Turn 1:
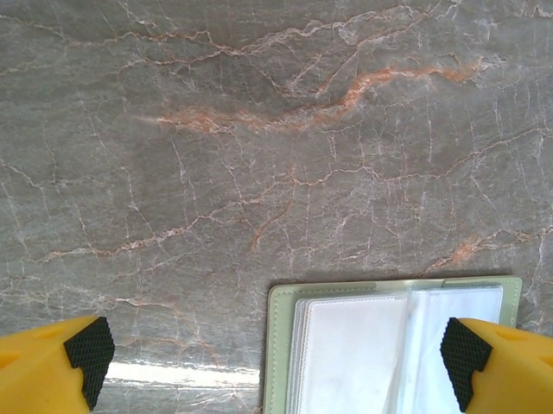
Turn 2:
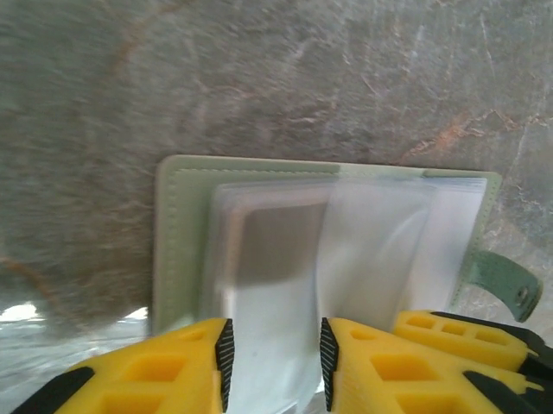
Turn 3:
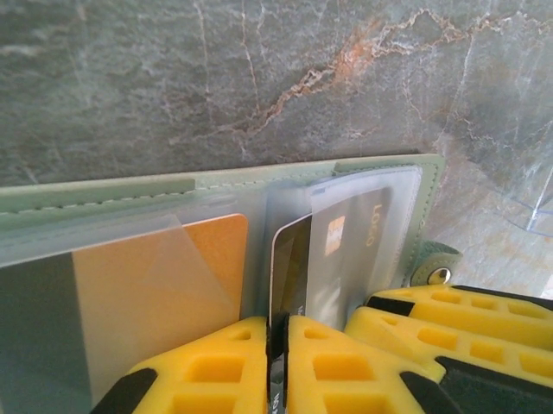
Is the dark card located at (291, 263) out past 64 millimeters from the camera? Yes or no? Yes.
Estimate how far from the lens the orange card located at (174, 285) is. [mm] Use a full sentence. From the viewpoint of this photo, the orange card located at (174, 285) is 70 millimeters away.
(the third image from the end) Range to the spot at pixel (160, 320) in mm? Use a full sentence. The z-distance from the camera to the spot at pixel (160, 320) is 154 millimeters.
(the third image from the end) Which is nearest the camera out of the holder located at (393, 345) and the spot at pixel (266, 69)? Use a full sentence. Comparing how far the holder located at (393, 345) and the spot at pixel (266, 69) are from the camera, the nearer is the spot at pixel (266, 69).
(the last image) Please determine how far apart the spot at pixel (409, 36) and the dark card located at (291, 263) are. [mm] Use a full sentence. Measured in 3D, the distance from the spot at pixel (409, 36) to the dark card located at (291, 263) is 74 millimeters.
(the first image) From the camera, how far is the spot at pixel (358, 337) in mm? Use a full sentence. The spot at pixel (358, 337) appears at a camera distance of 170 millimeters.
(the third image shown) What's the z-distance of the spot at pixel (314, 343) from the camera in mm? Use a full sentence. Looking through the camera, the spot at pixel (314, 343) is about 74 millimeters away.
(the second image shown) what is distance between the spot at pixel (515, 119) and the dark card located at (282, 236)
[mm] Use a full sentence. Measured point to point, the spot at pixel (515, 119) and the dark card located at (282, 236) are 135 millimeters apart.
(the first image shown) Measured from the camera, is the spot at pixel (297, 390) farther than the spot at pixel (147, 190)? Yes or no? Yes.
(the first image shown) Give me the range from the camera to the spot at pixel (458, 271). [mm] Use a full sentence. The distance between the lens and the spot at pixel (458, 271) is 198 millimeters.
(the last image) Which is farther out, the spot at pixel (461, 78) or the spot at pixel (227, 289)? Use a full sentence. For the spot at pixel (461, 78) versus the spot at pixel (227, 289), the deeper object is the spot at pixel (461, 78).
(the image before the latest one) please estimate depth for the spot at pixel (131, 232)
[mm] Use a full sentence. Seen from the camera, the spot at pixel (131, 232) lies at a depth of 89 millimeters.
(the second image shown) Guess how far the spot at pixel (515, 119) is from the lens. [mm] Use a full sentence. Seen from the camera, the spot at pixel (515, 119) lies at a depth of 162 millimeters.
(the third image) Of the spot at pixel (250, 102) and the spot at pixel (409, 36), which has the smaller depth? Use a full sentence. In the comparison between the spot at pixel (250, 102) and the spot at pixel (409, 36), the closer to the camera is the spot at pixel (250, 102).
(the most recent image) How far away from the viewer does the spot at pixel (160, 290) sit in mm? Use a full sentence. The range from the camera to the spot at pixel (160, 290) is 68 millimeters.
